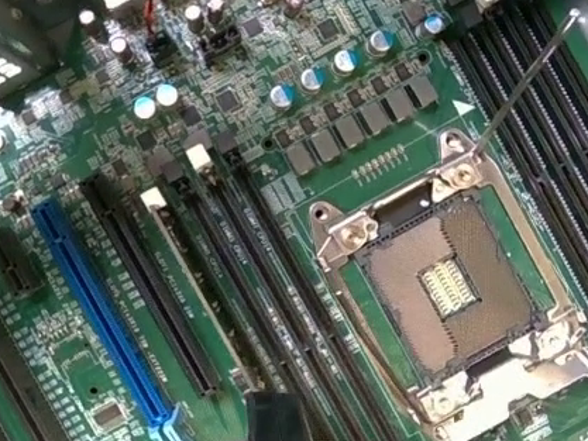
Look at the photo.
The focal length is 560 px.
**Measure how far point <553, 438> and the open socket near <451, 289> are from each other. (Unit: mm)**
about 69 mm

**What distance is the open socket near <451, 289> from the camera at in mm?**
about 217 mm

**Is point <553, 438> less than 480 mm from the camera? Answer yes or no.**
yes

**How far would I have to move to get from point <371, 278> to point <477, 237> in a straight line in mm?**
about 43 mm

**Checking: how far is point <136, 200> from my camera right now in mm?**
about 203 mm

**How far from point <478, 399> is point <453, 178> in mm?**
about 82 mm

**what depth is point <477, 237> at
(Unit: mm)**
about 216 mm

